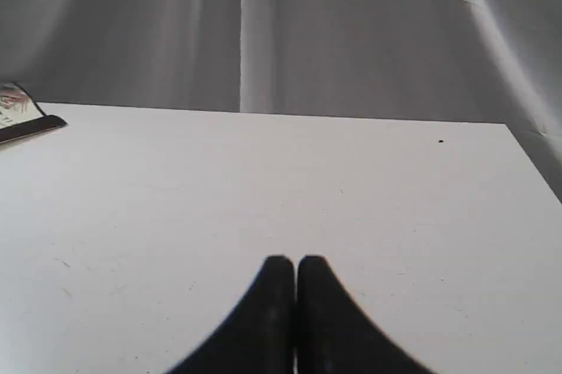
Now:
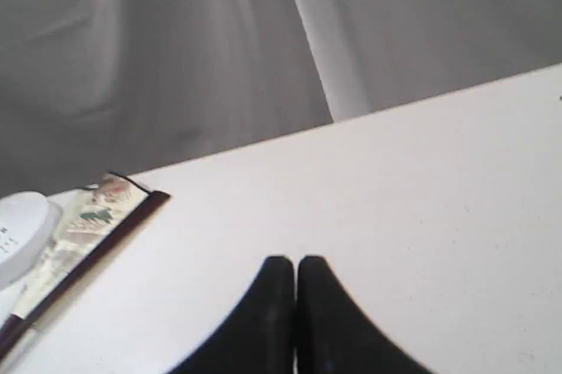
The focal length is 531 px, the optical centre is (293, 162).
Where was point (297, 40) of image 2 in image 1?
[232, 79]
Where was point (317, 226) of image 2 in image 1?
[204, 173]
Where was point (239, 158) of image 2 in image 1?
[148, 114]
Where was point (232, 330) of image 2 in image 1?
on the gripper
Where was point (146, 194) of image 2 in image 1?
[41, 115]
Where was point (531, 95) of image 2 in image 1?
[417, 135]
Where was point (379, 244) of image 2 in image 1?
[255, 195]
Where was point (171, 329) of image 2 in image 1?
[22, 215]
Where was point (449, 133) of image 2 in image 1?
[344, 142]
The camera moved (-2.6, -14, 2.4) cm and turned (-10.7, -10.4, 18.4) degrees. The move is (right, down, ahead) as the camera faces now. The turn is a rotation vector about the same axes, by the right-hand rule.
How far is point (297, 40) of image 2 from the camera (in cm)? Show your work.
Match in image 1: (232, 79)
Lens distortion: small
With the camera's turn undone = (232, 79) rotated by (10.7, 10.4, -18.4) degrees = (287, -15)
Disparity in y = -15 - 40 = -55 px
Pixels from centre = -15 - 162 = -177 px
Depth = (focal length · move down - pixels from centre · move ahead) / disparity = (531 · (-14) - (-177) · 2.4) / (-55) = (-7434 - (-424.8)) / (-55) = -7009.2 / (-55) = 127.4 cm
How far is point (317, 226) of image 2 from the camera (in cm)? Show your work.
Match in image 1: (204, 173)
Lens distortion: small
With the camera's turn undone = (204, 173) rotated by (10.7, 10.4, -18.4) degrees = (292, 87)
Disparity in y = 87 - 226 = -139 px
Pixels from centre = 87 - 162 = -75 px
Depth = (focal length · move down - pixels from centre · move ahead) / disparity = (531 · (-14) - (-75) · 2.4) / (-139) = (-7434 - (-180)) / (-139) = -7254 / (-139) = 52.2 cm
